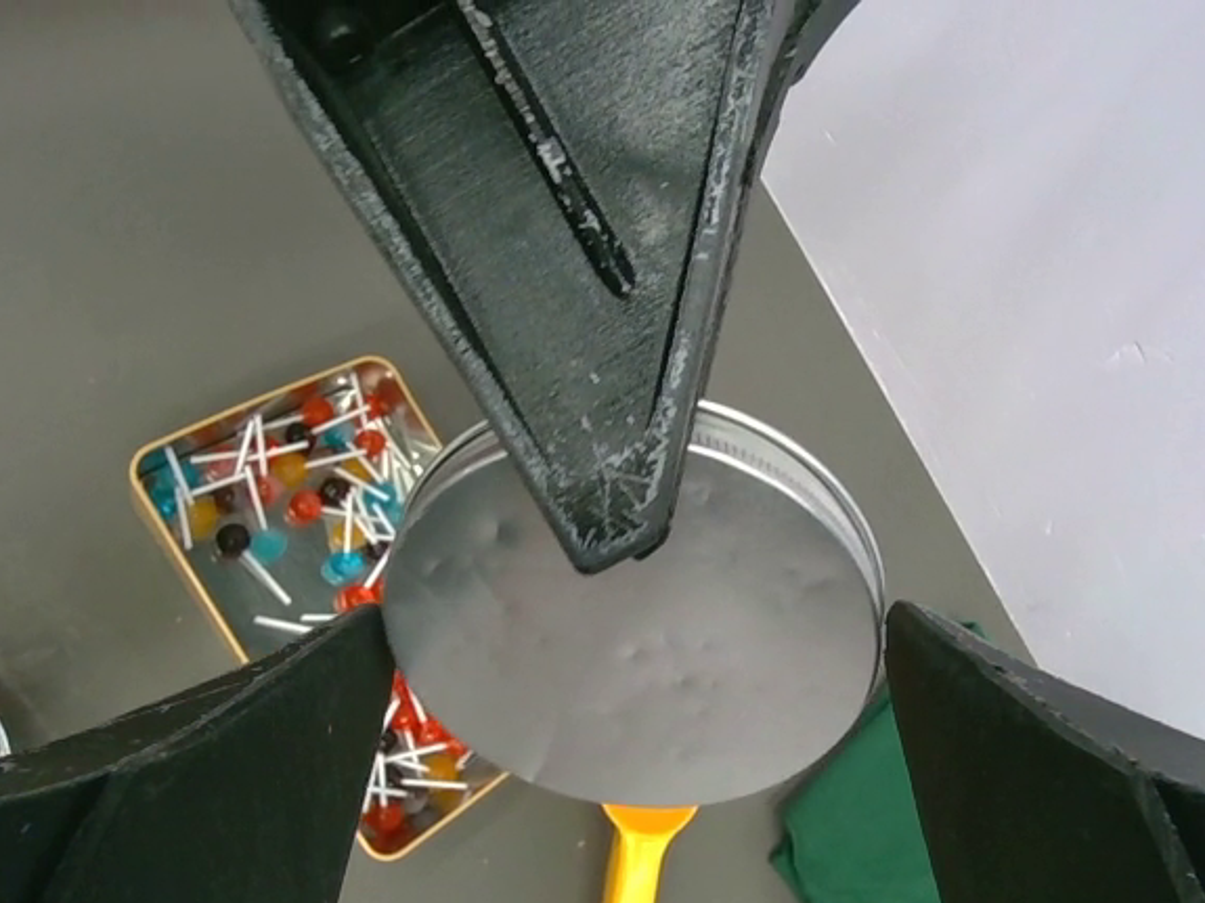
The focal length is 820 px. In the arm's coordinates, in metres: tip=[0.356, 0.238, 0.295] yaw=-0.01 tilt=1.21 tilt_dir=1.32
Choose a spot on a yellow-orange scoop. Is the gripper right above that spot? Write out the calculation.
Yellow-orange scoop: pixel (648, 828)
Where the gripper would land: (639, 621)
Gap right in the image ≈ 0.152 m
Gap up in the image ≈ -0.063 m
Image right, in the arm's axes = (cos(yaw), sin(yaw)) = (cos(-0.01), sin(-0.01)) = (1.000, -0.010)
Image up, in the arm's axes = (-sin(yaw), cos(yaw)) = (0.010, 1.000)
Move = gap right * image right + gap up * image up = 0.152 * (1.000, -0.010) + (-0.063) * (0.010, 1.000) = (0.151, -0.065) m
Target = tip + move = (0.356, 0.238) + (0.151, -0.065) = (0.507, 0.173) m
Distance to move = sqrt(0.151^2 + (-0.065)^2) = 0.164 m
Lined up (within 0.02 m)? 0.164 >= 0.02, so no
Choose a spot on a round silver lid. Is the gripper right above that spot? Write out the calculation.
Round silver lid: pixel (686, 675)
Where the gripper would land: (639, 621)
Gap right in the image ≈ -0.001 m
Gap up in the image ≈ -0.011 m
Image right, in the arm's axes = (cos(yaw), sin(yaw)) = (cos(-0.01), sin(-0.01)) = (1.000, -0.010)
Image up, in the arm's axes = (-sin(yaw), cos(yaw)) = (0.010, 1.000)
Move = gap right * image right + gap up * image up = -0.001 * (1.000, -0.010) + (-0.011) * (0.010, 1.000) = (-0.001, -0.011) m
Target = tip + move = (0.356, 0.238) + (-0.001, -0.011) = (0.355, 0.227) m
Distance to move = sqrt((-0.001)^2 + (-0.011)^2) = 0.011 m
Lined up (within 0.02 m)? 0.011 < 0.02, so yes
